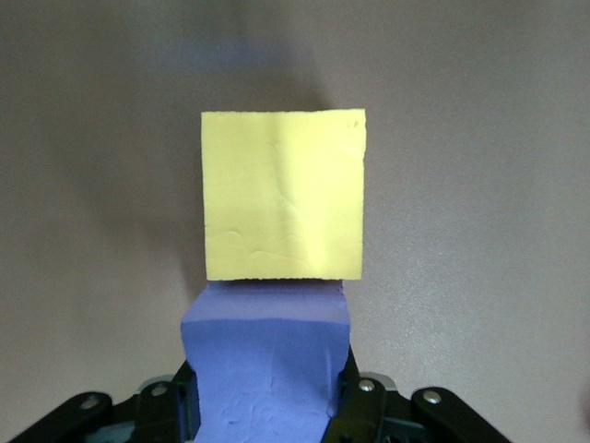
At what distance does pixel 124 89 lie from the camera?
0.19 m

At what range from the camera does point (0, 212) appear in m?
0.20

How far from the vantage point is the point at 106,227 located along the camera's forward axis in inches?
7.83

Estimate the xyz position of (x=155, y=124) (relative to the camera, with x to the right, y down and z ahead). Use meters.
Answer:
(-0.075, -0.052, 0.188)

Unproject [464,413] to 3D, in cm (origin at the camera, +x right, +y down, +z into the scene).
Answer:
(4.6, 5.3, 9.8)

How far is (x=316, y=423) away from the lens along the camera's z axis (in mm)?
129

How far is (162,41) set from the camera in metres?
0.18

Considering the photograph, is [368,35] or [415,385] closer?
[368,35]

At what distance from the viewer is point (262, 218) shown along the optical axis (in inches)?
5.20

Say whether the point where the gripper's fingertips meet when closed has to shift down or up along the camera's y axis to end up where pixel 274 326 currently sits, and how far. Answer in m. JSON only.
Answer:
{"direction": "up", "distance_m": 0.024}

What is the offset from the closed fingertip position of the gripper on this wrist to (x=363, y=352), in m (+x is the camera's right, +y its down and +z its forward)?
(0.049, 0.015, 0.042)

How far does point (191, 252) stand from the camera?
7.86 inches

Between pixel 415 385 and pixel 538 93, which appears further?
pixel 415 385

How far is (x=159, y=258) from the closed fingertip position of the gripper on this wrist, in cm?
8.6

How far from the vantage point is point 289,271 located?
13.4cm

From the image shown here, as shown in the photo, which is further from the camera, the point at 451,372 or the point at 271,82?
the point at 451,372

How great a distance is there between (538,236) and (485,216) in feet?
0.10

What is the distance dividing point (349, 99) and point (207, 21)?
0.08 meters

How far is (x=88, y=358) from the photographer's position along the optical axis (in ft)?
0.70

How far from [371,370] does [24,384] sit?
0.21 metres

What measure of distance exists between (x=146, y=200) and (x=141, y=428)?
13.1 centimetres

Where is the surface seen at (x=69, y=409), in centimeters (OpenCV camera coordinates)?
(-6.6, 5.4, 10.3)

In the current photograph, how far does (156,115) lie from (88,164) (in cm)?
4.7

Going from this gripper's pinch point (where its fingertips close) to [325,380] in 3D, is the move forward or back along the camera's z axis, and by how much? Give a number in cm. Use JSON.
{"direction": "back", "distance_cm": 3.8}

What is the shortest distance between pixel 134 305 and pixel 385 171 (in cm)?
16.1
